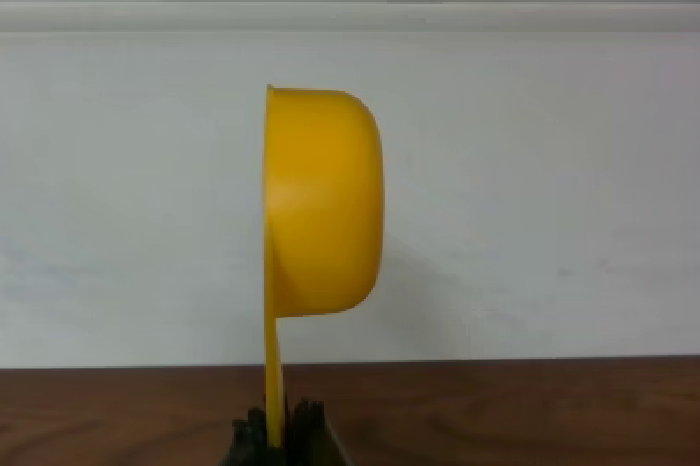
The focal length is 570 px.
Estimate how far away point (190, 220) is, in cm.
47.4
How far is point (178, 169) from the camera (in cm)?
44.1
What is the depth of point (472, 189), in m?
0.46
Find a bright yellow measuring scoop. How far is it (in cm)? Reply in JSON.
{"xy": [322, 162], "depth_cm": 10.9}
